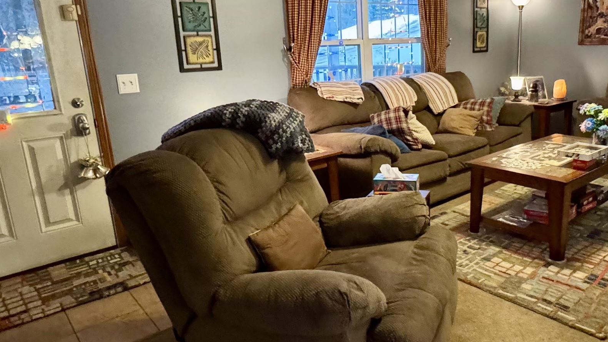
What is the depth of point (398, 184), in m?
2.53
